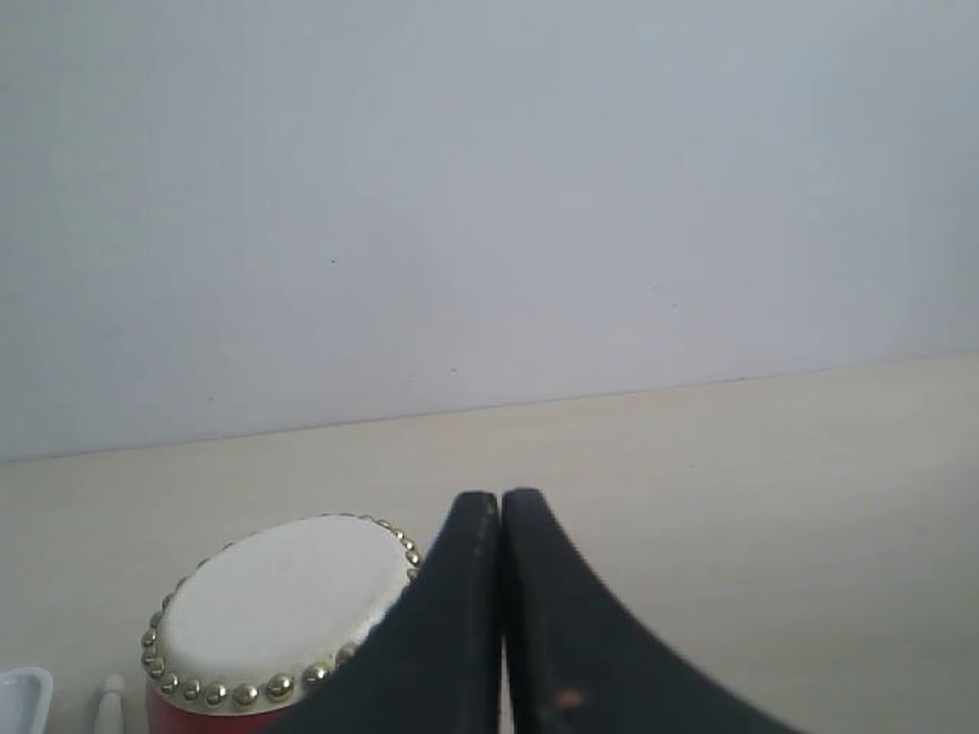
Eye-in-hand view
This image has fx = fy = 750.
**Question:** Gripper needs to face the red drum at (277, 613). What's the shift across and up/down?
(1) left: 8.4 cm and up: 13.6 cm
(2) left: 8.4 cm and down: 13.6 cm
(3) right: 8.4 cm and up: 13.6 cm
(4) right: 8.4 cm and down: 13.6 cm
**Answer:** (2)

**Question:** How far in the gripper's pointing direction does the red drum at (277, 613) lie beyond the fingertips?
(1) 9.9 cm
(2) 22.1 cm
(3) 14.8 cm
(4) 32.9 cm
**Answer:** (3)

